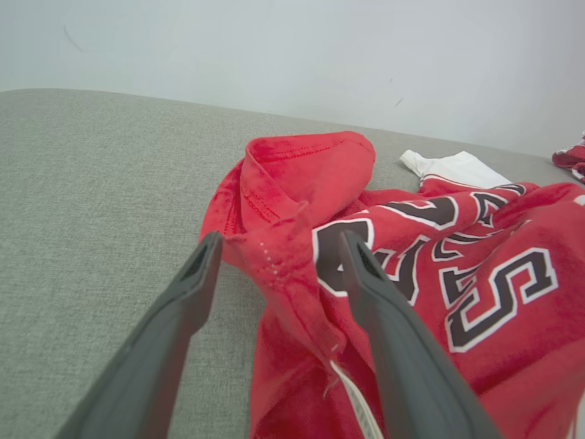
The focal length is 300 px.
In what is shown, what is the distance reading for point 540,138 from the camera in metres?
0.645

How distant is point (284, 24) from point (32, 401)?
0.514 metres

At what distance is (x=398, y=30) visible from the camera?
0.476 metres

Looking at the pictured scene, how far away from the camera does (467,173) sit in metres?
0.315

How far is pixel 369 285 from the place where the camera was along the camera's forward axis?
80 millimetres

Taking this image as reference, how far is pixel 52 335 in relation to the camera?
0.125 m

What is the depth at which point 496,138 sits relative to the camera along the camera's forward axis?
2.074ft

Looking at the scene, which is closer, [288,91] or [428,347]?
[428,347]

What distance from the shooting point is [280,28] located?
45.2cm

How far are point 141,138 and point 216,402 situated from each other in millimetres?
219

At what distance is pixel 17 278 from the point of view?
0.138 meters

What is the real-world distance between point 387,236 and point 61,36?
1.838 ft

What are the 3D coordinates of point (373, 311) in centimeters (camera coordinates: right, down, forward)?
(2.0, 2.3, 7.6)

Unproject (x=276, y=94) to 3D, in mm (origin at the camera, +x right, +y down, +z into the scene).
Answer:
(-27, -219, 516)

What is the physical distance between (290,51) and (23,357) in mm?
500

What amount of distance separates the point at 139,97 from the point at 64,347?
0.991ft

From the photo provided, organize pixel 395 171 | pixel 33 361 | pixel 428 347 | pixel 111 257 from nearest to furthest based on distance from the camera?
1. pixel 428 347
2. pixel 33 361
3. pixel 111 257
4. pixel 395 171

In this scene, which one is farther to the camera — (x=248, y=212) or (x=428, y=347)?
(x=248, y=212)

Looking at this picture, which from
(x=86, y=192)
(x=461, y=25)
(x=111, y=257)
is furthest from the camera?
(x=461, y=25)

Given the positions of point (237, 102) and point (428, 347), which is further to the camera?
point (237, 102)

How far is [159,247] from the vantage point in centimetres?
16.7

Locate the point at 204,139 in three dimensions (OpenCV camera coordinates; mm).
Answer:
(-80, -73, 267)

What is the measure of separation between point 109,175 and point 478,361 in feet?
0.791
